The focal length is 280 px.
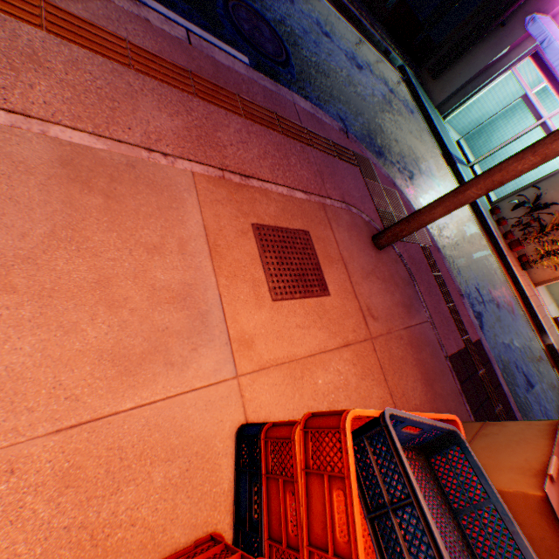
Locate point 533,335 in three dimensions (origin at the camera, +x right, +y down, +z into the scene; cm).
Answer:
(707, 157, 779)

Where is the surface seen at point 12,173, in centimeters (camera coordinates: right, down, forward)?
(-129, -51, 135)

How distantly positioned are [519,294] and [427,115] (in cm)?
699

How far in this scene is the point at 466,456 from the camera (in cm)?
133

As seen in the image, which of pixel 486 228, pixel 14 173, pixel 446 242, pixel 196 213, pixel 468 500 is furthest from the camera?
pixel 486 228

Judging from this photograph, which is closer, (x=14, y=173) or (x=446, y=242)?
(x=14, y=173)

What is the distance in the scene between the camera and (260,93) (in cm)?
313

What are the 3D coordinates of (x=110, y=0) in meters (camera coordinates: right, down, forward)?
(-1.35, -2.22, 2.22)

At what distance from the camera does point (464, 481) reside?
51.4 inches

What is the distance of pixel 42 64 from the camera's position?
166 cm

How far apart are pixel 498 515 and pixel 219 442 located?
1273 millimetres

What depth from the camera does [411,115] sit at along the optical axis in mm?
9188

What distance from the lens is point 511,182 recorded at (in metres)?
12.5

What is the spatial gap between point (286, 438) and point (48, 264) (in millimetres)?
1343

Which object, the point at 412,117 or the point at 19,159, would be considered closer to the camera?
the point at 19,159

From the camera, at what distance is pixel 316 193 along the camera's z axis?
120 inches

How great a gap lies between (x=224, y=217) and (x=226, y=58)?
208 cm

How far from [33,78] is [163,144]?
0.73 metres

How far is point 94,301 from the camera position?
1.36m

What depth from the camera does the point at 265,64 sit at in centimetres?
399

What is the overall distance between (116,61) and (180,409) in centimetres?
241

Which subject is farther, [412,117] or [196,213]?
[412,117]

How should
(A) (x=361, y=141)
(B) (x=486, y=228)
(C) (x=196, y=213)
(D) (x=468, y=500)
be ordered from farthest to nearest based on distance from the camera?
(B) (x=486, y=228) → (A) (x=361, y=141) → (C) (x=196, y=213) → (D) (x=468, y=500)
